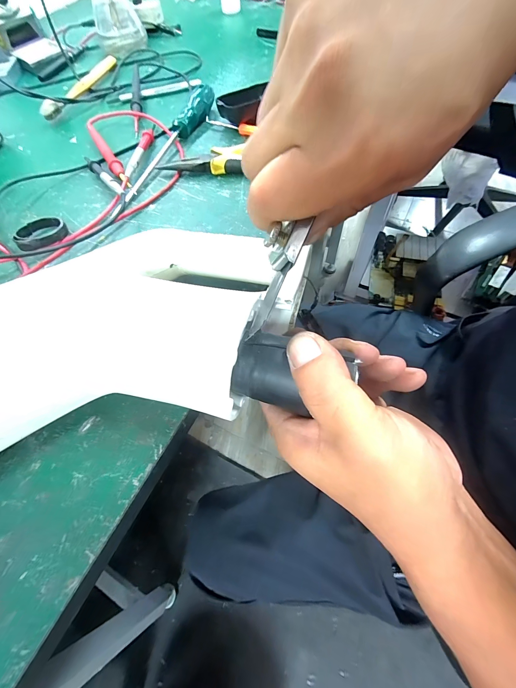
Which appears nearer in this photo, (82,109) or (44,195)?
(44,195)

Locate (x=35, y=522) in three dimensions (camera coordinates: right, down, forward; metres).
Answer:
(-0.124, 0.100, 0.160)

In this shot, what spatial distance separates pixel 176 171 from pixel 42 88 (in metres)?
0.379

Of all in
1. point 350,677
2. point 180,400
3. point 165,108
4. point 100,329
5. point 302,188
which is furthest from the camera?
point 350,677

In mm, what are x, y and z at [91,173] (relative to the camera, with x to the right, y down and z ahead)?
(-191, -195, 327)

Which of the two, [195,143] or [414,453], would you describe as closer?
[414,453]

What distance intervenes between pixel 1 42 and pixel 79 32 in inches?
5.27

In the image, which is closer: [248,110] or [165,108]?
[248,110]

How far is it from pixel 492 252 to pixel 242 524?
0.484 metres

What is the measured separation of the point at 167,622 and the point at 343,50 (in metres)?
1.032

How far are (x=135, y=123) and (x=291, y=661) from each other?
43.86 inches

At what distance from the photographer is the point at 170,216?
0.279 meters

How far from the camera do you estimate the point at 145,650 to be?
0.692m

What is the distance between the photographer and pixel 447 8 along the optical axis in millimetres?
83

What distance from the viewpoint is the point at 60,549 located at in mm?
152

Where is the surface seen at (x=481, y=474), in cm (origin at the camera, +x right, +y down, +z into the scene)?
(21.1, 12.4, 27.0)

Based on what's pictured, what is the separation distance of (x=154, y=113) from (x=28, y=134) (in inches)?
6.93

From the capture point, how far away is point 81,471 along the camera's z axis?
0.170m

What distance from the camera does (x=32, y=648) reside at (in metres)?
0.133

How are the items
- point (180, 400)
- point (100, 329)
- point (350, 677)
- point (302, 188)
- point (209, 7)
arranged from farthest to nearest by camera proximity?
point (350, 677) → point (209, 7) → point (100, 329) → point (180, 400) → point (302, 188)

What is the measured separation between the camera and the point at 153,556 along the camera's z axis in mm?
786

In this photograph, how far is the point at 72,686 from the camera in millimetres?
389

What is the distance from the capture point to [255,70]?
0.432m
